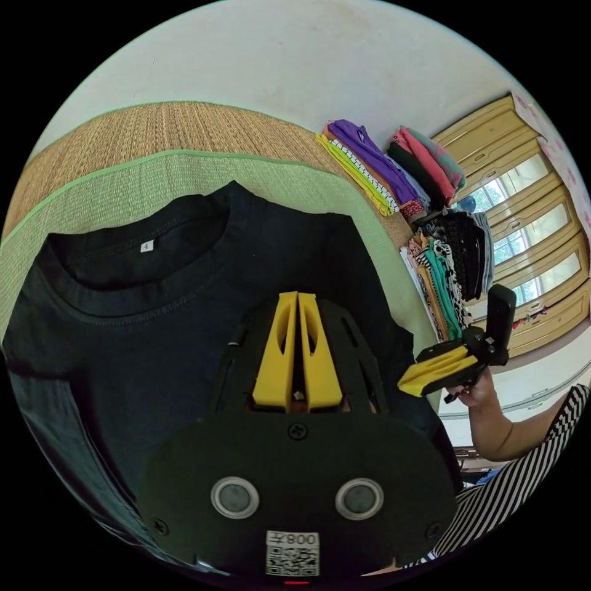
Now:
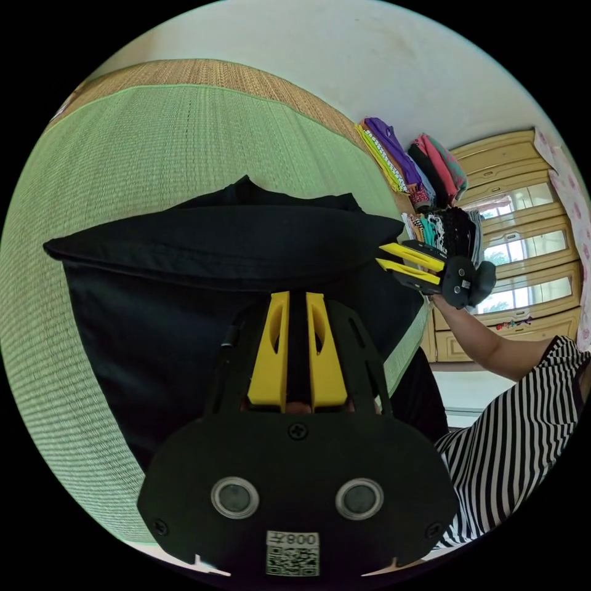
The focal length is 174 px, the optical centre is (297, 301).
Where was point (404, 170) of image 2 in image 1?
[392, 185]
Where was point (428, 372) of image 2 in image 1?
[441, 450]
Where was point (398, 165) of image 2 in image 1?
[384, 179]
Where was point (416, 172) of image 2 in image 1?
[408, 184]
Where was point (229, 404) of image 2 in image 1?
on the gripper
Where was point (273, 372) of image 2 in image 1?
moved
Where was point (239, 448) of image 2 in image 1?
on the gripper
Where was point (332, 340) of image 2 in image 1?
moved
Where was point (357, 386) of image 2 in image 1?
on the gripper
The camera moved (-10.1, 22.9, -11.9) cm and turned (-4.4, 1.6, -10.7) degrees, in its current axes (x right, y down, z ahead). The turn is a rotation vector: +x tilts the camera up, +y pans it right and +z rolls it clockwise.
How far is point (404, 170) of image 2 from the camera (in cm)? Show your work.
Match in image 1: (392, 185)
Lens distortion: too large to triangulate
Depth ~ 54.4 cm
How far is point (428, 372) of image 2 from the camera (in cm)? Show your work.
Match in image 1: (441, 450)
Lens distortion: too large to triangulate
Depth ~ 41.9 cm
